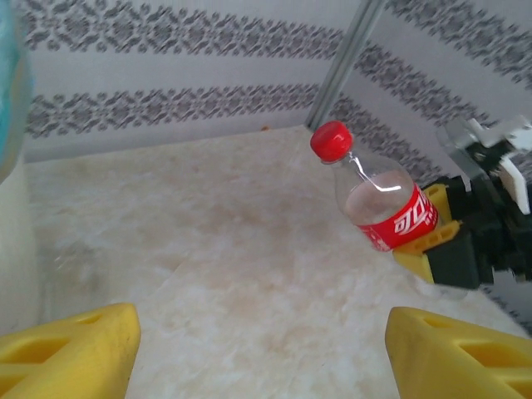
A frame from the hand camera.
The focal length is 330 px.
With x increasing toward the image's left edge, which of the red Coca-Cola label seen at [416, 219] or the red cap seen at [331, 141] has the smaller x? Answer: The red Coca-Cola label
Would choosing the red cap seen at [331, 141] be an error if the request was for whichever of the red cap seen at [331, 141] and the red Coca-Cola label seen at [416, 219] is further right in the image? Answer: Yes
